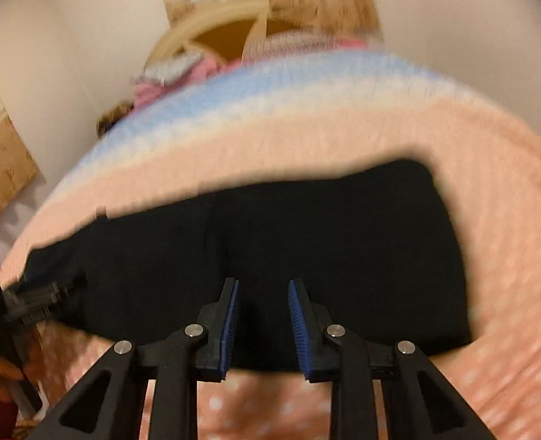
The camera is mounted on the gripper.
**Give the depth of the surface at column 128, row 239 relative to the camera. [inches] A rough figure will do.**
9 in

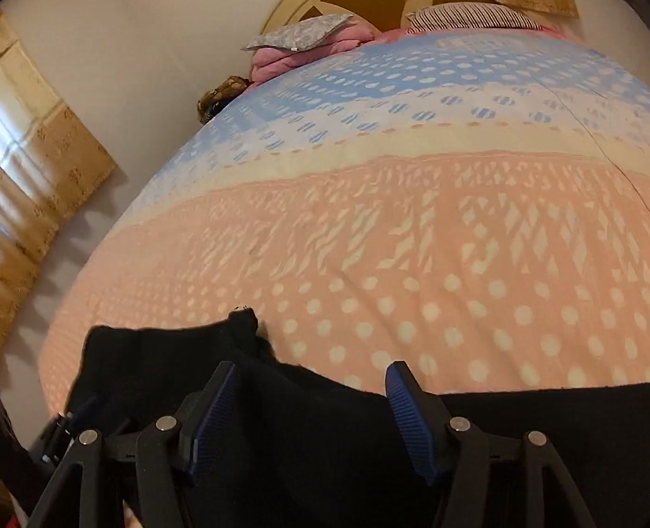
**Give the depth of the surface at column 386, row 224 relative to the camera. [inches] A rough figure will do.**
7 in

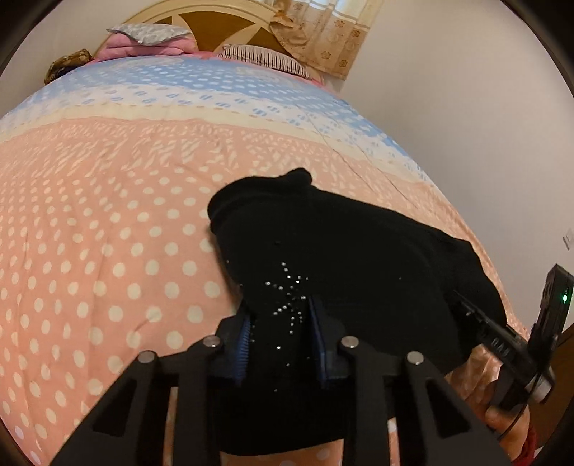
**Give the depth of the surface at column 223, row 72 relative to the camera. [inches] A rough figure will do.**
23 in

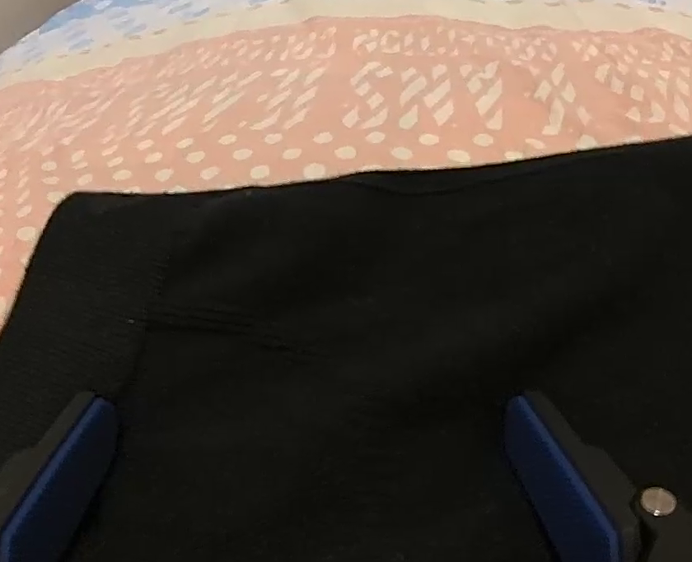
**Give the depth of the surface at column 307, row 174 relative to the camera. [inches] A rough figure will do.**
8 in

